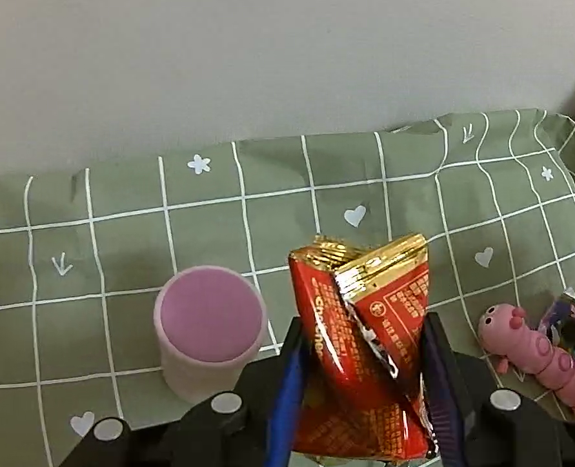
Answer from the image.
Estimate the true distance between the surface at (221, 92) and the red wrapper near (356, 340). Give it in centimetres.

17.5

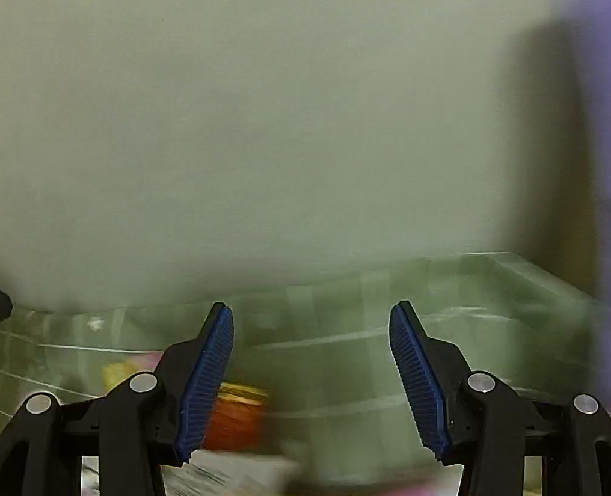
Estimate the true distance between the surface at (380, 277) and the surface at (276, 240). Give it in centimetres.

7.0

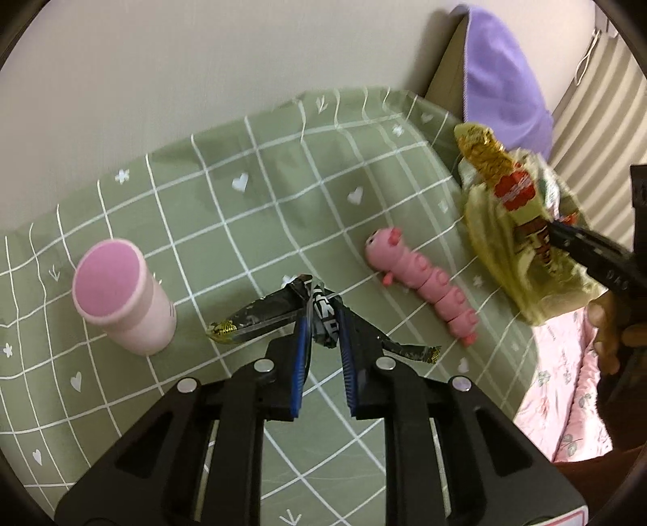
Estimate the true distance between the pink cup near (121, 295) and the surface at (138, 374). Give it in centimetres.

7.2

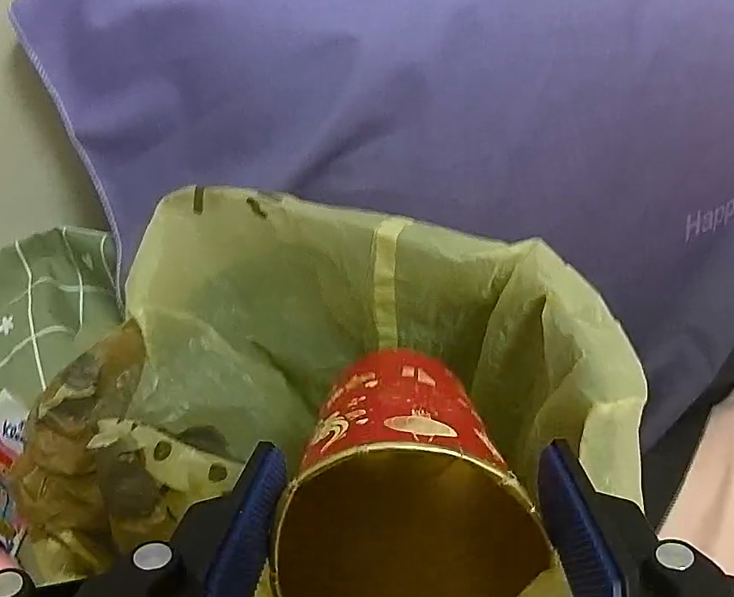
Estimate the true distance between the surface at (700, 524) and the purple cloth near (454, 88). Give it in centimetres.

41.3

